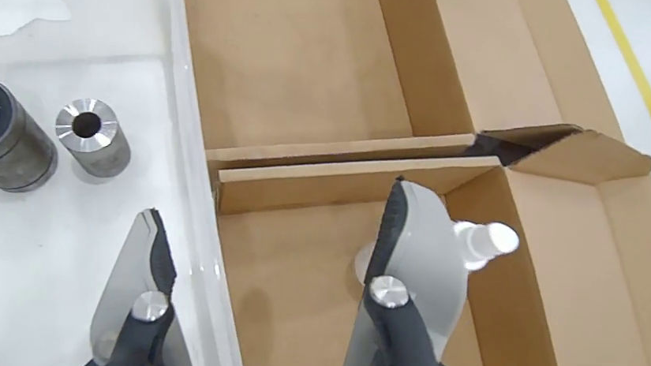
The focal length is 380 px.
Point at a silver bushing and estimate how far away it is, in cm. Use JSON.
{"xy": [93, 138], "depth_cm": 24.0}
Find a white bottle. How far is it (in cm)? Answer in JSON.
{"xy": [484, 240], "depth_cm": 17.8}
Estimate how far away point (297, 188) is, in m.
0.265
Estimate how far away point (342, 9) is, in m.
0.365
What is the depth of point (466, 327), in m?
0.311
